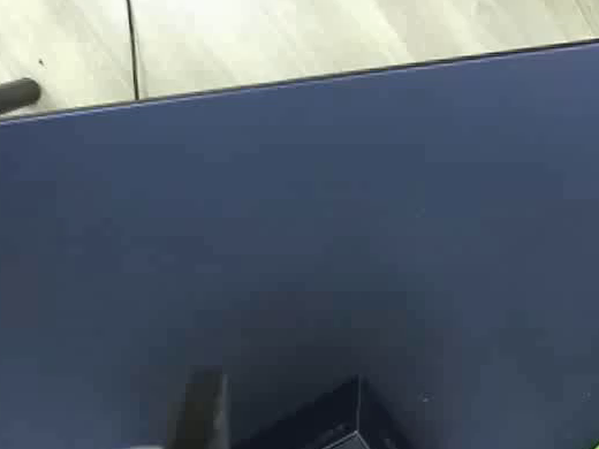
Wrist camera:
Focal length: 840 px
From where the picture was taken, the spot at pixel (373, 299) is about 54.0 cm away.
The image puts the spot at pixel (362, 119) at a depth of 50.9 cm.
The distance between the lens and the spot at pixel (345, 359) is 55.3 cm.
